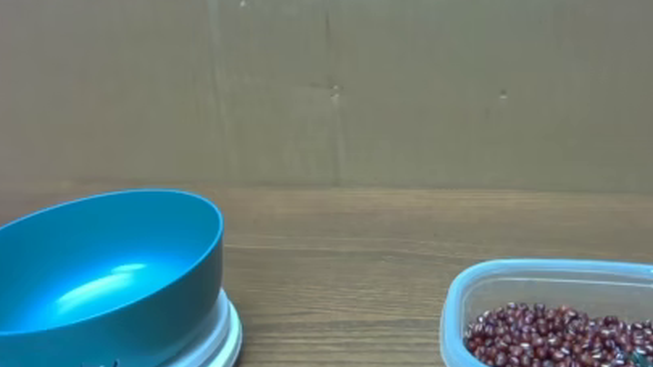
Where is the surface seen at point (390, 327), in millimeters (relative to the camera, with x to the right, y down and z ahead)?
(50, 111, 396)

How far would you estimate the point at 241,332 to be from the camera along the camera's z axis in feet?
1.27

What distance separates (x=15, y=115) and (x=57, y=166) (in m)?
0.08

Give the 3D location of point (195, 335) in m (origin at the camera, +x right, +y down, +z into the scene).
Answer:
(-0.082, 0.097, 0.336)

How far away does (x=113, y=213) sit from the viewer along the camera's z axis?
1.358 feet

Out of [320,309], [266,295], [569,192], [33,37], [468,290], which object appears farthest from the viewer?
[33,37]

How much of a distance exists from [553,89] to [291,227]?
0.32m

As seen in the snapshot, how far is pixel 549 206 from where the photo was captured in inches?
21.82

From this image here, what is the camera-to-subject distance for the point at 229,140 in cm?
68.0

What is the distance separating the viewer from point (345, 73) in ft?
1.99

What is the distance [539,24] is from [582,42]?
49mm

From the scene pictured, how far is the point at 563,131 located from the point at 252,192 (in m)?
0.38

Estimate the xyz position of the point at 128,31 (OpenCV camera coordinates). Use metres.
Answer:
(-0.237, -0.183, 0.661)

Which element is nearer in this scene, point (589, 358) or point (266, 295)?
point (589, 358)

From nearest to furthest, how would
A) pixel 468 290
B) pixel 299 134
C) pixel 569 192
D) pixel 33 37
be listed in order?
pixel 468 290, pixel 569 192, pixel 299 134, pixel 33 37

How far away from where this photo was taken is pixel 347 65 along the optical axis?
1.979 ft

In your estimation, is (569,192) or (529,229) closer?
(529,229)

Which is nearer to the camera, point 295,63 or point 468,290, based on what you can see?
point 468,290

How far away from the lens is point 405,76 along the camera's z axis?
1.935 feet

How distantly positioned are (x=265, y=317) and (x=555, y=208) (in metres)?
0.34

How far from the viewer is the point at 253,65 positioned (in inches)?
24.97

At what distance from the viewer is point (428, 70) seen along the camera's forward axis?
0.58 metres

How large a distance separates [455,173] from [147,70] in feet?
1.31
